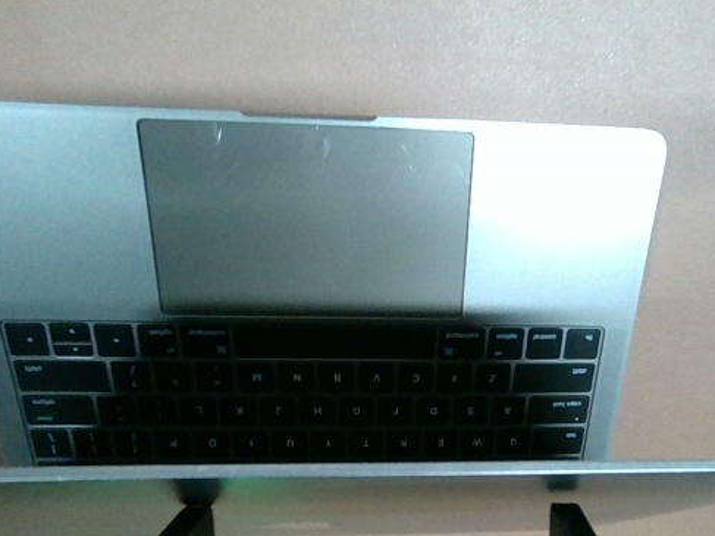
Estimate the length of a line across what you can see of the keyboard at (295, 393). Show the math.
True size ~ 27.5 cm
Edge pixels: (16, 393), (592, 393)
Apparent size = 592 - 16 = 576 px
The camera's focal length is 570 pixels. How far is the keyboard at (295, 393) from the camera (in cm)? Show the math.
Depth = focal length * true size / apparent size = 570 * 27.5 / 576 = 27.2 cm
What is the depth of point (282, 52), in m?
0.22
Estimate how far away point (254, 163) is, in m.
0.23
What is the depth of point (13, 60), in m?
0.22
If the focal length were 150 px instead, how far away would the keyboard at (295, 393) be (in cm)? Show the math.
Depth = focal length * true size / apparent size = 150 * 27.5 / 576 = 7.2 cm
